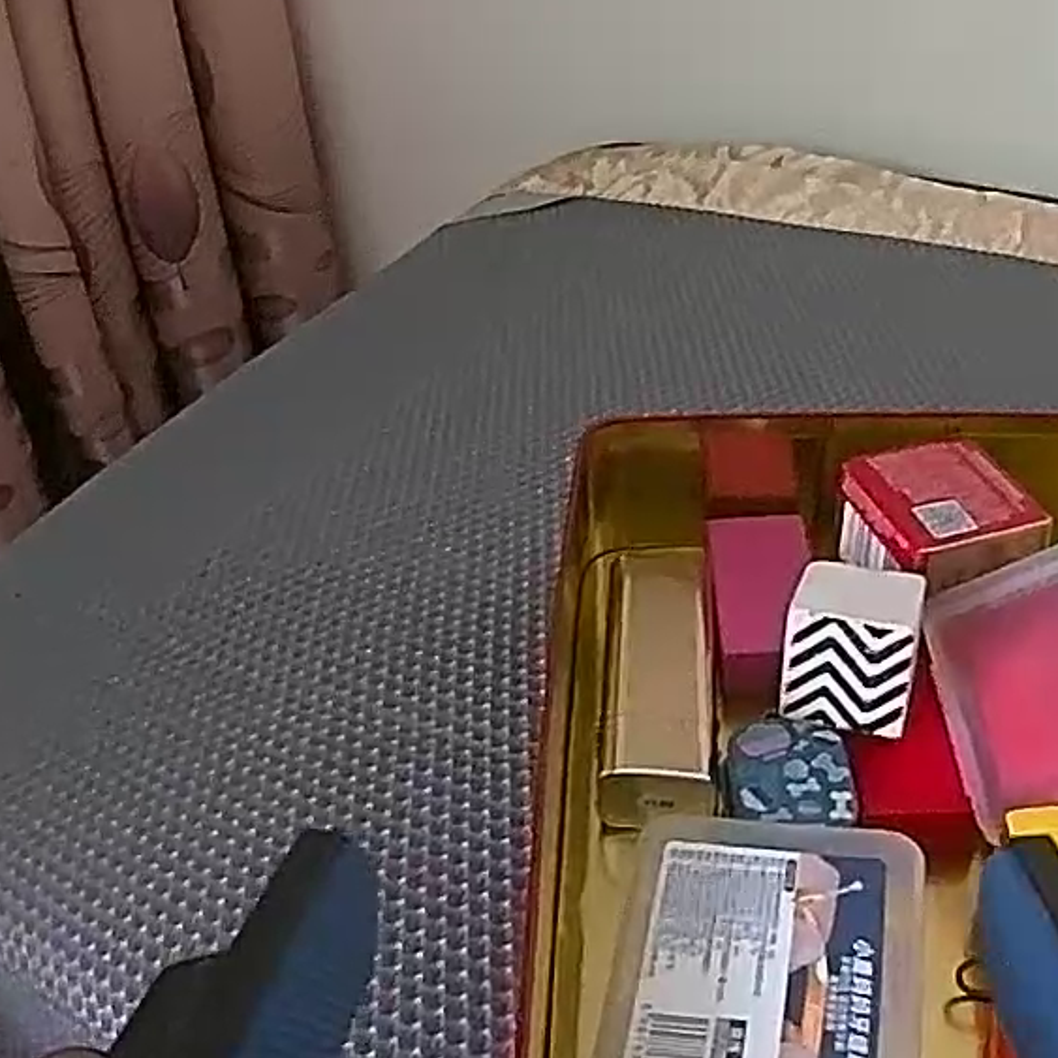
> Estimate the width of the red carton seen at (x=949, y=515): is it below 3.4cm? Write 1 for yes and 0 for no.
0
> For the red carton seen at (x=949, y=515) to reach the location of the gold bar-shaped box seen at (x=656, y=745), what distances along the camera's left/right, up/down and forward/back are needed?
7.7cm left; 5.6cm down; 2.6cm back
